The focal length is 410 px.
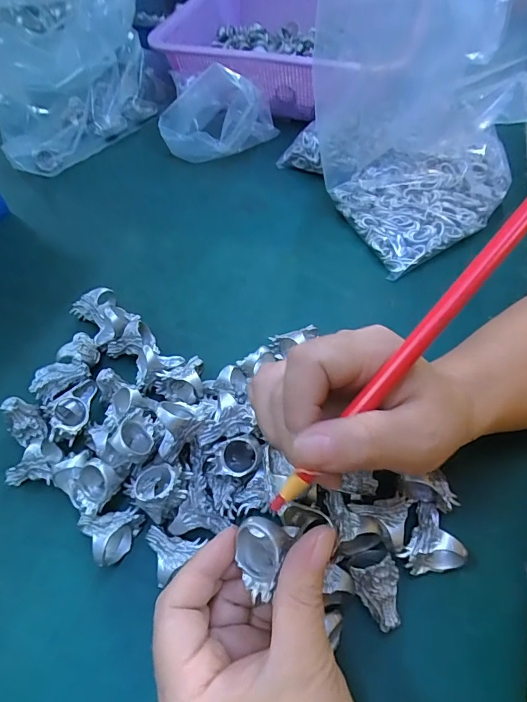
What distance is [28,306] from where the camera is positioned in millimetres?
372

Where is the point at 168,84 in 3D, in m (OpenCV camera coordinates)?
(-0.128, -0.358, 0.548)

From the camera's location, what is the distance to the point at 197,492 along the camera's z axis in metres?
0.248

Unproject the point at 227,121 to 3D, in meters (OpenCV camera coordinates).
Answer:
(-0.038, -0.248, 0.441)

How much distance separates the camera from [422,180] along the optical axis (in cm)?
38.4

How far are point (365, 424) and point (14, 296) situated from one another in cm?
35.9

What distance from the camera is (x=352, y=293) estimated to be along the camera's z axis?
358 millimetres

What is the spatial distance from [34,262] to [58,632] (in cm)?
32.3

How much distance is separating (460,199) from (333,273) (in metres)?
0.135

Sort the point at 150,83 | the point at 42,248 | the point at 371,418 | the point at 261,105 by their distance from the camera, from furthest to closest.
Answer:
the point at 150,83, the point at 261,105, the point at 42,248, the point at 371,418

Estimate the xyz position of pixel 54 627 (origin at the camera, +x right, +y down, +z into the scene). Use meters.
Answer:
(-0.120, 0.158, 0.234)

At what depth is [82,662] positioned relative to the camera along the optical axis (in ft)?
0.732

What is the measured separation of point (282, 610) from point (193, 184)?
0.425 meters

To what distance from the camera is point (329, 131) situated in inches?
16.62

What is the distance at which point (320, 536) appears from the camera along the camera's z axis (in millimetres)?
172

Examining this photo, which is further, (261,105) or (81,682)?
(261,105)

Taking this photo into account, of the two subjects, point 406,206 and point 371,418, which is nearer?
point 371,418

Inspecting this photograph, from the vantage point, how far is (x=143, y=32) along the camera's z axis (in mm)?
501

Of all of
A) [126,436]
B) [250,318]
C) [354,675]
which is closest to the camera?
[354,675]

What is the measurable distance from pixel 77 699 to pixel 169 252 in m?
0.340

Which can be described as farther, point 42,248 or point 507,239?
point 42,248

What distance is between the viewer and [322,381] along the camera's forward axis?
165mm

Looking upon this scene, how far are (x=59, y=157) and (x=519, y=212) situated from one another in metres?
0.497
